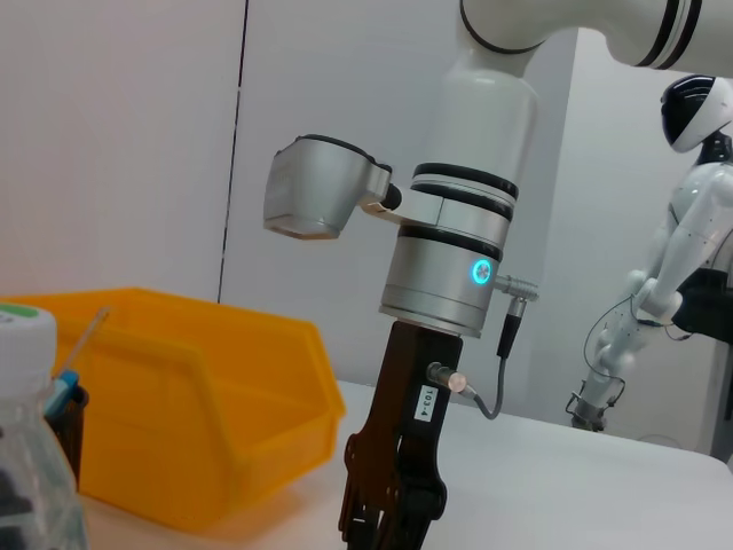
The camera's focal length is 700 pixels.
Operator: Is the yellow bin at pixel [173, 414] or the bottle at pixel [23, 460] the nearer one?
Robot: the bottle
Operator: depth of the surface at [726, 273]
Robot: 185.3cm
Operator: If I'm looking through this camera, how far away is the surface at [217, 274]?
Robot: 90.0cm
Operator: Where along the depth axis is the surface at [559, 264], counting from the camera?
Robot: 264.2cm
